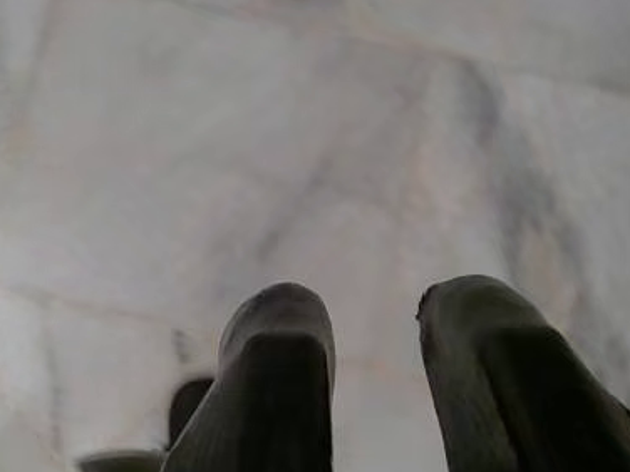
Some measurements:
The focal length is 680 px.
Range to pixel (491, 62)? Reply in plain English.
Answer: From where the picture was taken, pixel (491, 62) is about 0.686 m away.
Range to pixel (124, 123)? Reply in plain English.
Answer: From where the picture was taken, pixel (124, 123) is about 0.660 m away.
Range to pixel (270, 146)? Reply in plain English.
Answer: From where the picture was taken, pixel (270, 146) is about 0.665 m away.
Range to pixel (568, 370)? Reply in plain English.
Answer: From where the picture was taken, pixel (568, 370) is about 0.070 m away.
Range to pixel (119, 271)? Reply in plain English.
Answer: From where the picture was taken, pixel (119, 271) is about 0.647 m away.
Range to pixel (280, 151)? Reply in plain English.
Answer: From where the picture was taken, pixel (280, 151) is about 0.665 m away.
